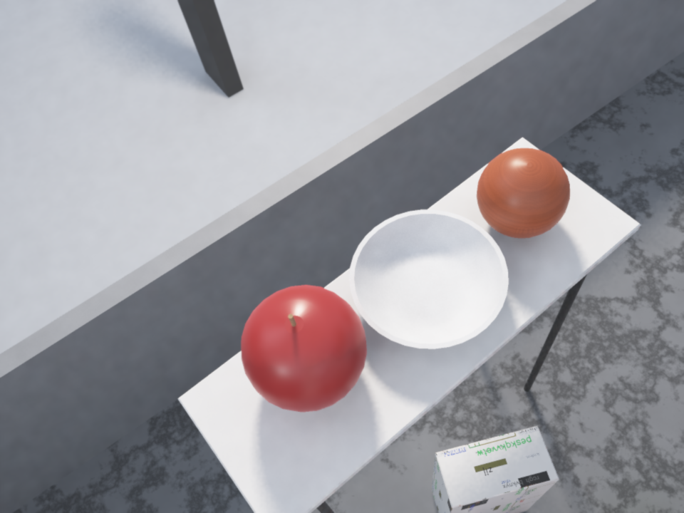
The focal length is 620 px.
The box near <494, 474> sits 18in from the camera.
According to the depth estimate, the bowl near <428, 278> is 15in from the camera.
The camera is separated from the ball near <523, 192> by 14in.
